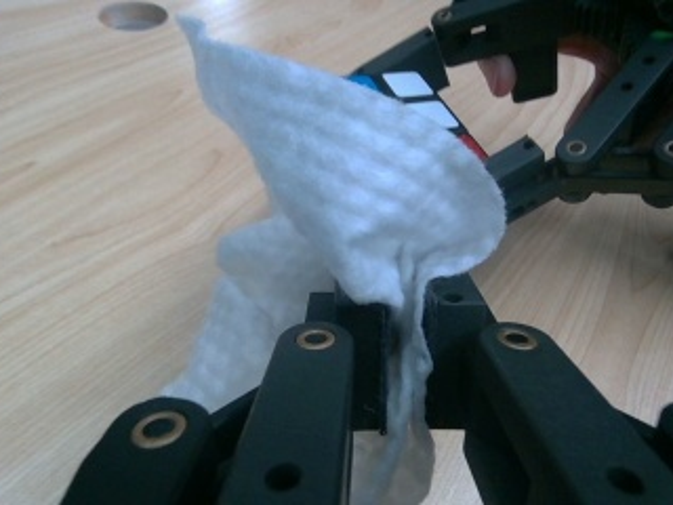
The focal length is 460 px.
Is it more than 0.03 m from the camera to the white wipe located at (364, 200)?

Yes

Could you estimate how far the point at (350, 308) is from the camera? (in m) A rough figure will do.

0.08 m

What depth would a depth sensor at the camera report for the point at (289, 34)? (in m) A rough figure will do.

0.36 m

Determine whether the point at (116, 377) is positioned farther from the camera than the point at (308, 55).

No

